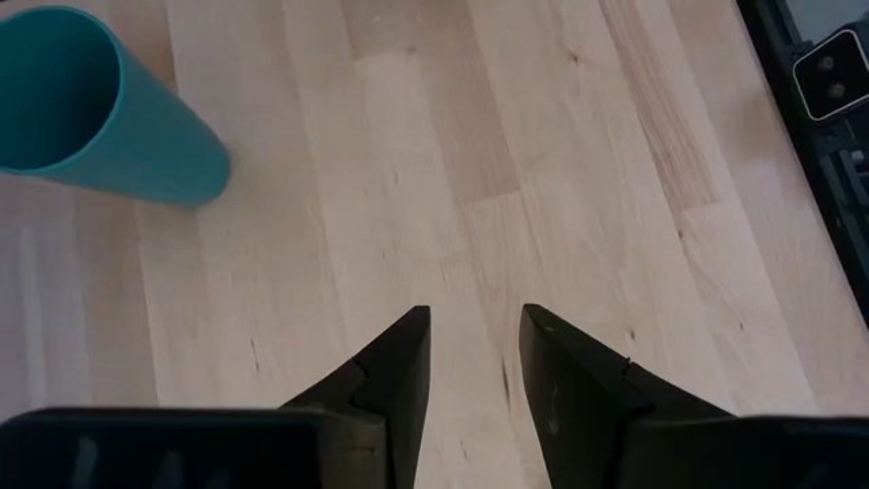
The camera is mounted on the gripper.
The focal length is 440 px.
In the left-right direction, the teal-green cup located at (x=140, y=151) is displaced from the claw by 0.166 meters to the left.
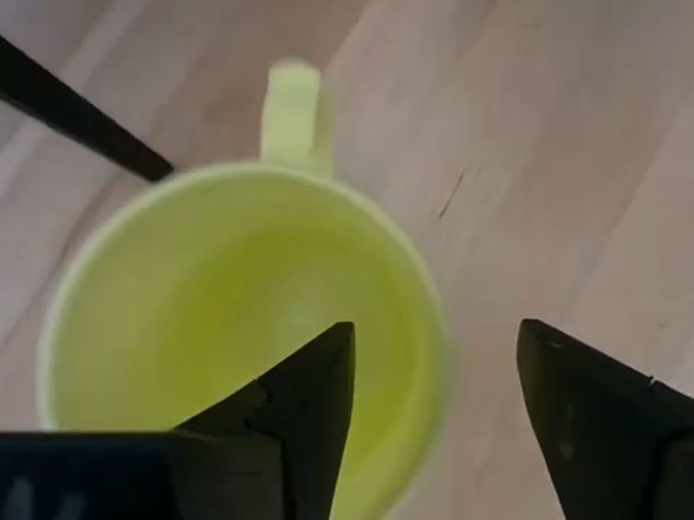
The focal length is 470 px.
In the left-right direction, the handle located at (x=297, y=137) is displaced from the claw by 0.032 meters to the left.
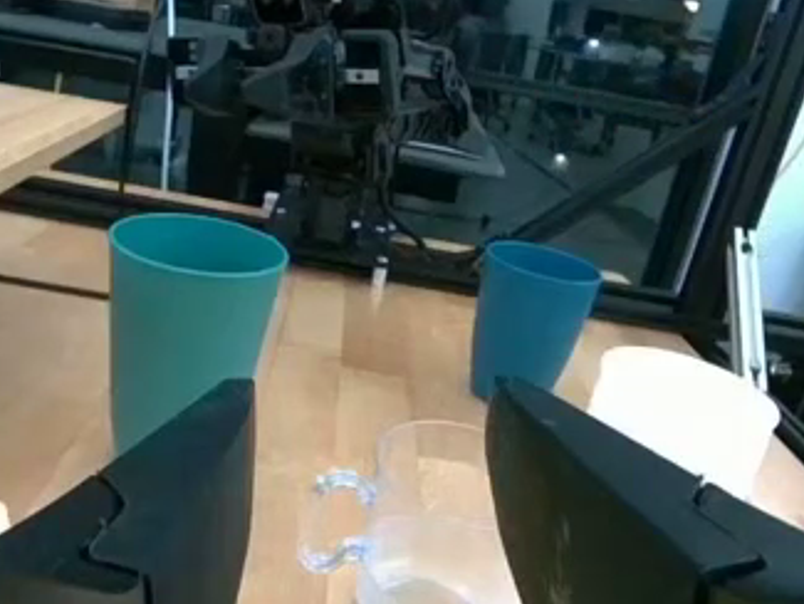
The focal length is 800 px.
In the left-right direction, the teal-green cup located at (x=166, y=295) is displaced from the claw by 0.071 meters to the left.
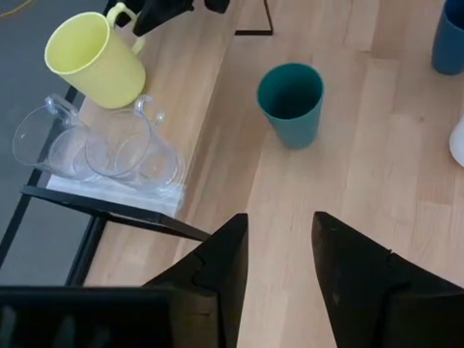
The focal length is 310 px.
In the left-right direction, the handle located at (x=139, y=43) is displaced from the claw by 0.161 meters to the left.
